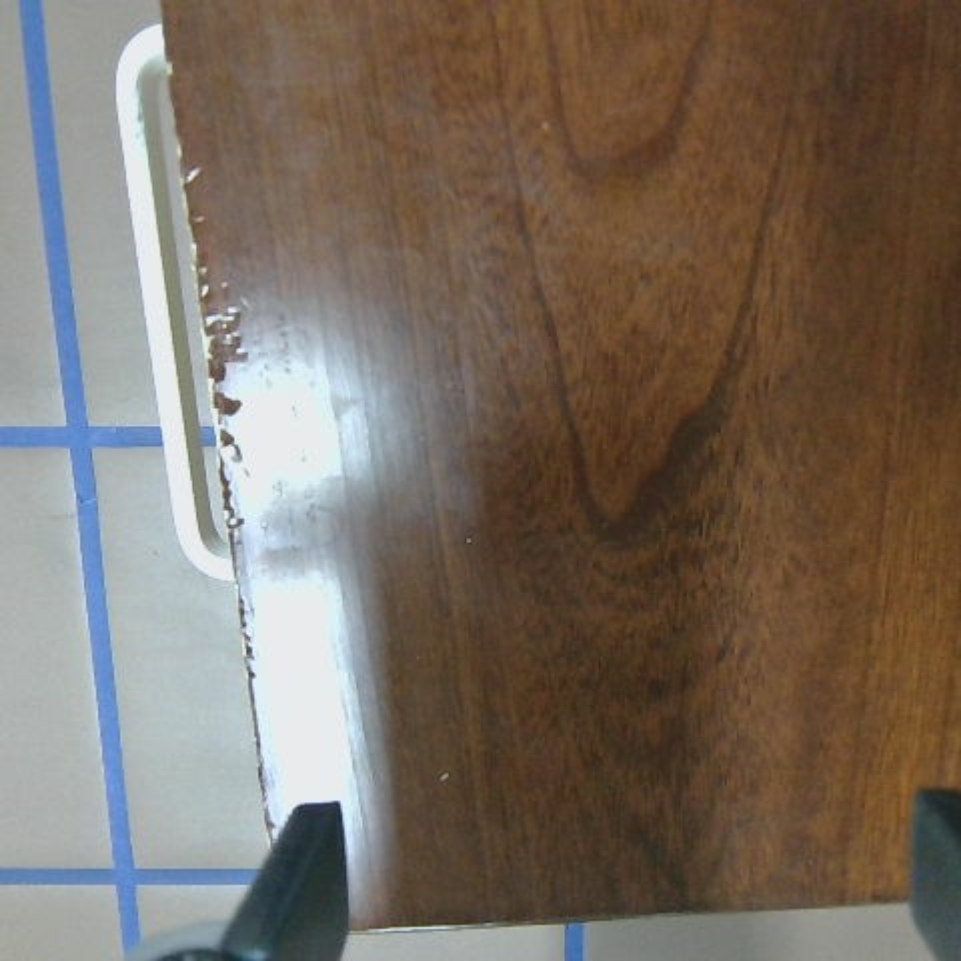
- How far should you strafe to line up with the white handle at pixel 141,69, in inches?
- Left 5.2 inches
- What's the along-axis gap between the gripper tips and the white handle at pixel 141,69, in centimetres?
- ~12.5 centimetres
